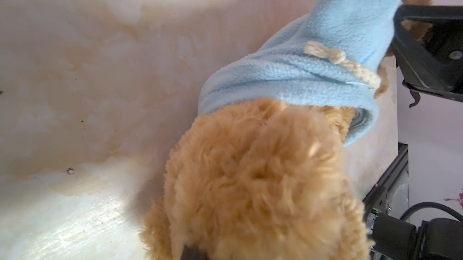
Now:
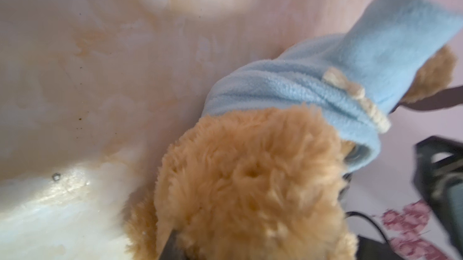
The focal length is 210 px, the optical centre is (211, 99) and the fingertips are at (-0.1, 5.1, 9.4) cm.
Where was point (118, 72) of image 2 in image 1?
[108, 79]
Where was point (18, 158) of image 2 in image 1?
[39, 157]
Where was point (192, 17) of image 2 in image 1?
[167, 21]
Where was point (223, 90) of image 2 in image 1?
[211, 87]
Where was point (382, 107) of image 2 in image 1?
[367, 64]
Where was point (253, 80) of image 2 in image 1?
[237, 69]
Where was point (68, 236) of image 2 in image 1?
[88, 222]
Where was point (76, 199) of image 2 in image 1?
[90, 190]
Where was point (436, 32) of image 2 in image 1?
out of view
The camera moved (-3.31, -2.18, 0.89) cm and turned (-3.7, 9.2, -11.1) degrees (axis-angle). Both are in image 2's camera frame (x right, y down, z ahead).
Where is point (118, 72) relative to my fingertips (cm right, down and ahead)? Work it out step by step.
Match in image 1: (108, 79)
Lens distortion: small
Without the rotation = (108, 79) rotated by (3.7, -9.2, 11.1) degrees = (69, 37)
Shift in x = 69 - 118 = -49 px
Pixels from centre = 69 - 211 = -142 px
Depth = (focal length · move right - pixels from centre · move ahead) / shift = (210 · (-3.31) - (-142) · 0.89) / (-49) = (-695.1 - (-126.38)) / (-49) = -568.72 / (-49) = 11.6 cm
Right of the camera = (x - centre x) · depth / focal length = (118 - 211) · 11.6 / 210 = -5.1 cm
Down from the camera = (y - centre y) · depth / focal length = (72 - 99) · 11.6 / 210 = -1.5 cm
From the fingertips = (right, down, depth) - fingertips = (-5.1, -1.5, 11.6) - (-0.1, 5.1, 9.4) = (-5.0, -6.6, 2.2) cm
Would the fingertips close on that exact spot? no
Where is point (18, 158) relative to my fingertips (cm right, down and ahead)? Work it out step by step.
Match in image 1: (39, 157)
Lens distortion: small
Without the rotation = (39, 157) rotated by (3.7, -9.2, 11.1) degrees = (-32, 108)
Shift in x = -32 - 18 = -50 px
Pixels from centre = -32 - 211 = -243 px
Depth = (focal length · move right - pixels from centre · move ahead) / shift = (210 · (-3.31) - (-243) · 0.89) / (-50) = (-695.1 - (-216.27)) / (-50) = -478.83 / (-50) = 9.6 cm
Right of the camera = (x - centre x) · depth / focal length = (18 - 211) · 9.6 / 210 = -8.8 cm
Down from the camera = (y - centre y) · depth / focal length = (158 - 99) · 9.6 / 210 = 2.7 cm
From the fingertips = (right, down, depth) - fingertips = (-8.8, 2.7, 9.6) - (-0.1, 5.1, 9.4) = (-8.7, -2.4, 0.2) cm
Would the fingertips close on that exact spot? no
